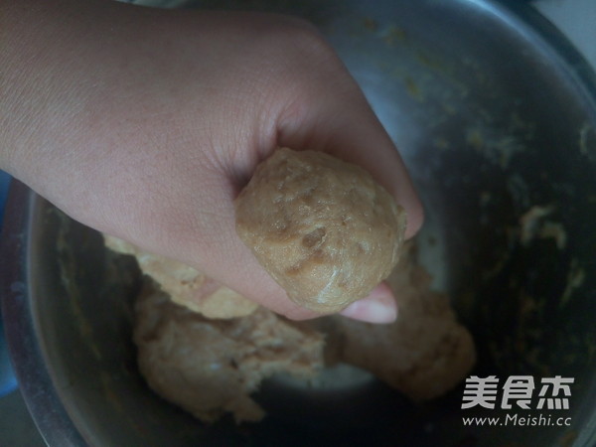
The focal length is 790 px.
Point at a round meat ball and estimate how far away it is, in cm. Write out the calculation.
Position in the image: (321, 227)
Edge pixels: (253, 176), (384, 277)
Apparent size = √((384 - 253)² + (277 - 176)²) = 165 px
Actual size ≈ 4.0 cm
Distance = focal length · actual size / apparent size = 790 · 4.0 / 165 = 19.2 cm
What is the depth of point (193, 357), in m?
0.269
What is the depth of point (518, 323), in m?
0.273
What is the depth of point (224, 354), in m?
0.273
